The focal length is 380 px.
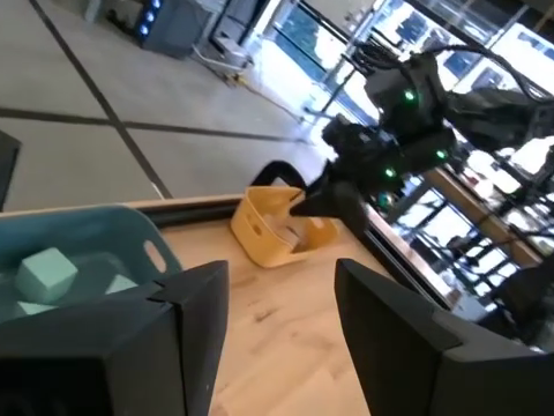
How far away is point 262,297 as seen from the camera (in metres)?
0.454

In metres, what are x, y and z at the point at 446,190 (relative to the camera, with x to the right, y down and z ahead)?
(0.804, -0.085, 1.853)

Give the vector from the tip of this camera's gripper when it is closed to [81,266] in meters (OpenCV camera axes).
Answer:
(-0.179, 0.033, 0.216)

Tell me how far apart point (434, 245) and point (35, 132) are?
8.926 feet

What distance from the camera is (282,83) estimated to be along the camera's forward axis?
4677mm

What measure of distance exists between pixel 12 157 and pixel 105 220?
59.2 centimetres

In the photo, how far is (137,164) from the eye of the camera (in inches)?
75.90

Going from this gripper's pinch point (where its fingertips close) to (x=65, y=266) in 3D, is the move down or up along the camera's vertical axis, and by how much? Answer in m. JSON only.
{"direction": "down", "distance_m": 0.027}

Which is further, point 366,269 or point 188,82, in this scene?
point 188,82

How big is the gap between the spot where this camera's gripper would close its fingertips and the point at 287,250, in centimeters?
35.9

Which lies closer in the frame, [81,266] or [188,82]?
[81,266]

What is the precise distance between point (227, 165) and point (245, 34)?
256.0 cm

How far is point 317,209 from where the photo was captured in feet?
1.562

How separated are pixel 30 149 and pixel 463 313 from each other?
5.593 feet

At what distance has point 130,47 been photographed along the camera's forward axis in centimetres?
294.7

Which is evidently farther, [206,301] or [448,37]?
[448,37]

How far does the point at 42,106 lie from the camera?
1.796 meters

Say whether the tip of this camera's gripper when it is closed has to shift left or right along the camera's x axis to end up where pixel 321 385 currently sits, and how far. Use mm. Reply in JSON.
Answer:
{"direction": "right", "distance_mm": 46}

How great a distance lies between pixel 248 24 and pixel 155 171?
3049 millimetres

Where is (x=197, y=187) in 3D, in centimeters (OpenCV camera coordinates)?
(-45.2, -11.4, 210.4)

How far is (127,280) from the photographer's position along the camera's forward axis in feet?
1.074

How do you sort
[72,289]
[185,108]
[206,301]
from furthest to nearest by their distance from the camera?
1. [185,108]
2. [72,289]
3. [206,301]

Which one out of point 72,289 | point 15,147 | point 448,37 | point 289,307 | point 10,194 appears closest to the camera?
point 72,289

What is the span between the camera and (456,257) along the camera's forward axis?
3001 mm

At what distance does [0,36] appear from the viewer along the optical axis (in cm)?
200.6

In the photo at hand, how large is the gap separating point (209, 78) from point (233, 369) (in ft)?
11.435

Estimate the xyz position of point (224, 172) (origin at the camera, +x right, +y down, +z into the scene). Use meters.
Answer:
(-0.344, -0.227, 2.410)
